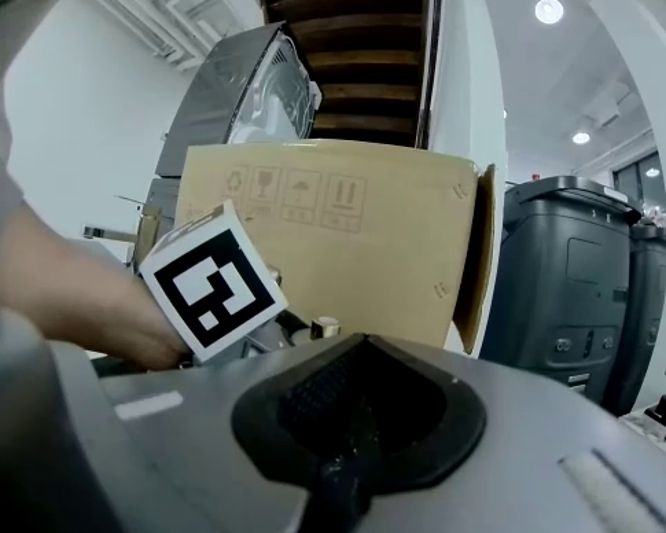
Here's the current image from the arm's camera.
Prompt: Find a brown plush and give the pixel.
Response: I can't see the brown plush here.

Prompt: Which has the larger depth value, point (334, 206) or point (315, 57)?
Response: Point (315, 57).

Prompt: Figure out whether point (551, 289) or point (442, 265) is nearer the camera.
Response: Point (442, 265).

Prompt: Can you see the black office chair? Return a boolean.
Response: False

